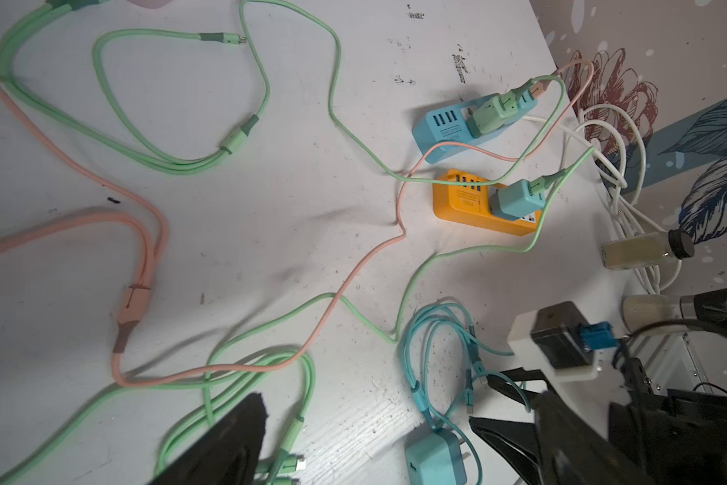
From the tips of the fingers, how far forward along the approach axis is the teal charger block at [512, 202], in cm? Approximately 23.9 cm.
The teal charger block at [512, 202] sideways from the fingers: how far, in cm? 12.8 cm to the right, more or less.
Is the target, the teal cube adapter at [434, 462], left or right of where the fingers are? That's right.
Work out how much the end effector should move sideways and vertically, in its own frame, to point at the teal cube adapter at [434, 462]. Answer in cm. It's 3.2 cm to the right and 18.1 cm down in the gripper's frame.
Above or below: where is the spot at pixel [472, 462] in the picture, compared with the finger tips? In the picture, the spot at pixel [472, 462] is below the finger tips.
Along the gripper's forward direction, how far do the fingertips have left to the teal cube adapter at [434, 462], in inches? About 3.0 in.
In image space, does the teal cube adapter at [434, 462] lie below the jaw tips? Yes.
